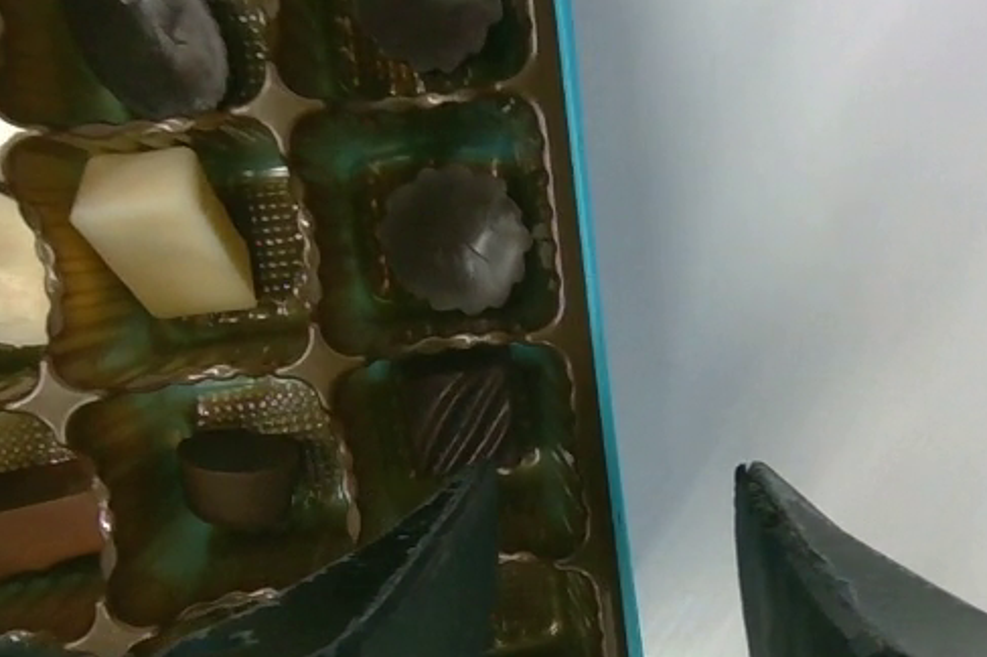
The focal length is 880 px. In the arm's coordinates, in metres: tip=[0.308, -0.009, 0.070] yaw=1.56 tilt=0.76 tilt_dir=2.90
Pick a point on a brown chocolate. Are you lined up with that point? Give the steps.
Brown chocolate: at (17, 524)
Going straight down, the gripper lands at: (614, 478)
Error right in the picture ≈ -0.108 m
Error up in the picture ≈ -0.012 m
Picture right, in the arm's axes = (cos(yaw), sin(yaw)) = (cos(1.56), sin(1.56)) = (0.011, 1.000)
Picture up, in the arm's axes = (-sin(yaw), cos(yaw)) = (-1.000, 0.011)
Move = error right × picture right + error up × picture up = -0.108 × (0.011, 1.000) + (-0.012) × (-1.000, 0.011) = (0.011, -0.108) m
Target = tip + move = (0.308, -0.009) + (0.011, -0.108) = (0.319, -0.117) m
Length of the move = √(0.011² + (-0.108)²) = 0.109 m
Lined up (within 0.02 m)? 0.109 ≥ 0.02, so no
